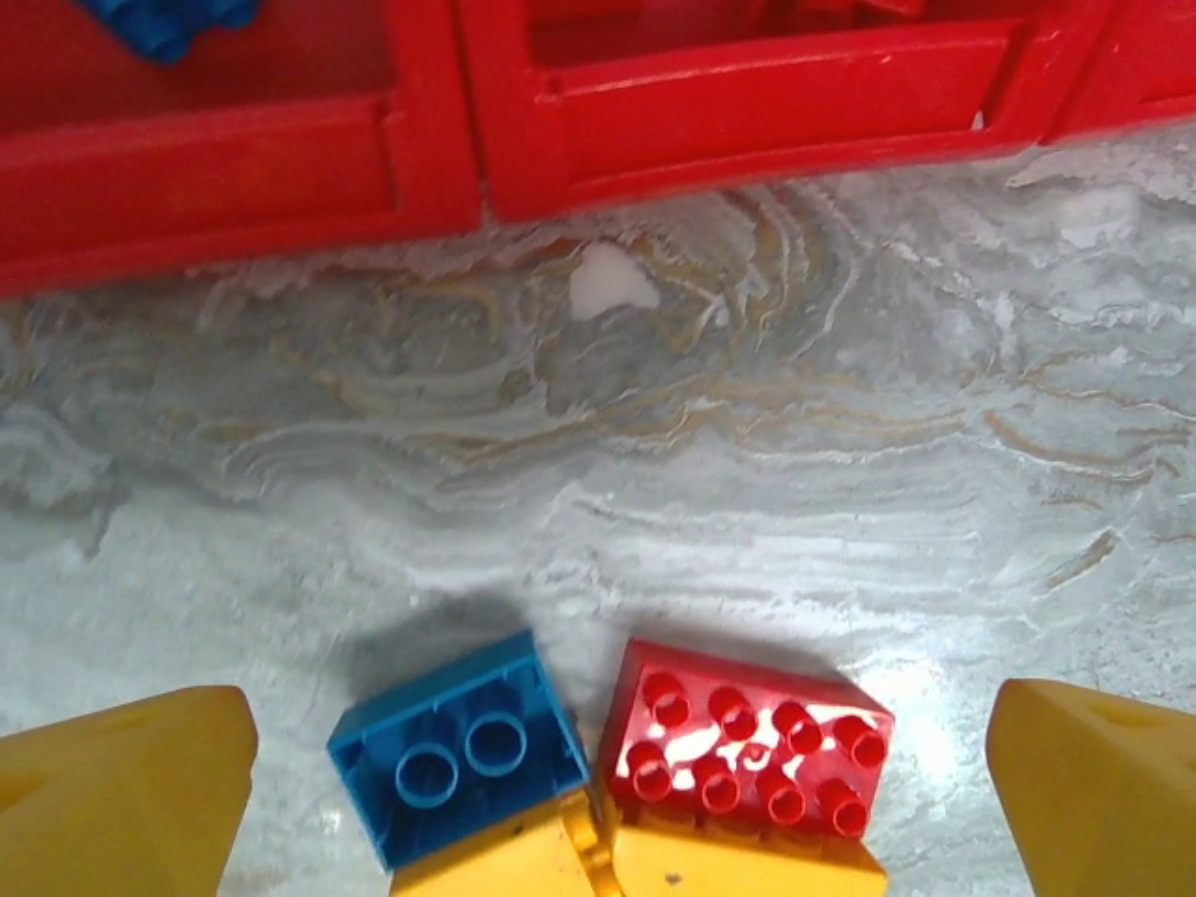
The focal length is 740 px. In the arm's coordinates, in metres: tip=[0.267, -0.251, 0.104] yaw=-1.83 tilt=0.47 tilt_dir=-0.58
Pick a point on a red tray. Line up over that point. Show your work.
Red tray: at (748, 113)
Going straight down, the gripper lands at: (562, 591)
Offset right in the image ≈ 0.032 m
Offset up in the image ≈ 0.098 m
Image right, in the arm's axes = (cos(yaw), sin(yaw)) = (cos(-1.83), sin(-1.83)) = (-0.256, -0.967)
Image up, in the arm's axes = (-sin(yaw), cos(yaw)) = (0.967, -0.256)
Move = offset right × image right + offset up × image up = 0.032 × (-0.256, -0.967) + 0.098 × (0.967, -0.256) = (0.087, -0.056) m
Goal = tip + move = (0.267, -0.251) + (0.087, -0.056) = (0.354, -0.307) m
Length of the move = √(0.087² + (-0.056)²) = 0.103 m
Lined up before moving (within 0.02 m)? 0.103 ≥ 0.02, so no
